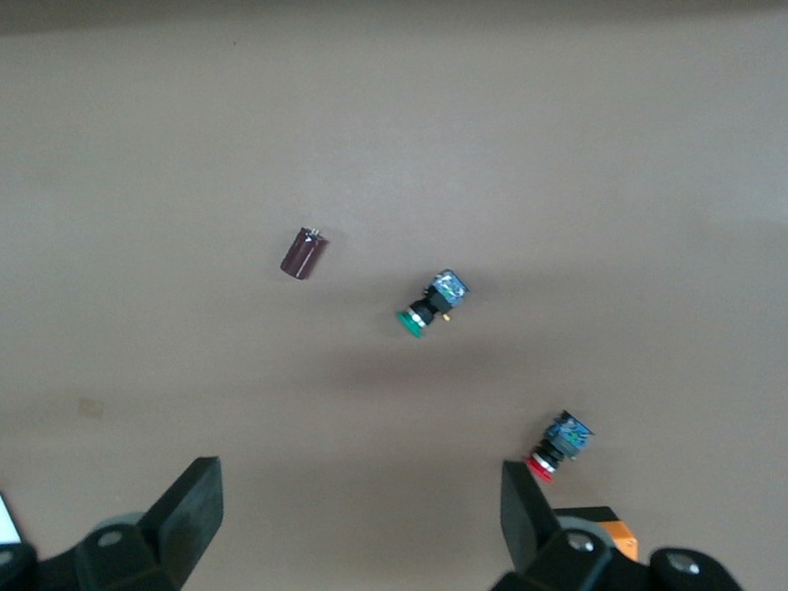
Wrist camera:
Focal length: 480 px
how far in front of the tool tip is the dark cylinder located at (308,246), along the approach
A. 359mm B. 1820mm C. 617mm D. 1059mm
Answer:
A
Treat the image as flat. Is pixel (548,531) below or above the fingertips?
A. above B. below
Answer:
B
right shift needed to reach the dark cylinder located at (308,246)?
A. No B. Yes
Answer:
A
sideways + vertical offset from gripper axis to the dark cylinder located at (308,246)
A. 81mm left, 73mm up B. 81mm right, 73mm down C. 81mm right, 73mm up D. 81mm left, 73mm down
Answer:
A
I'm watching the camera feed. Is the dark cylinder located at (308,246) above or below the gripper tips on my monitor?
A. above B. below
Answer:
A
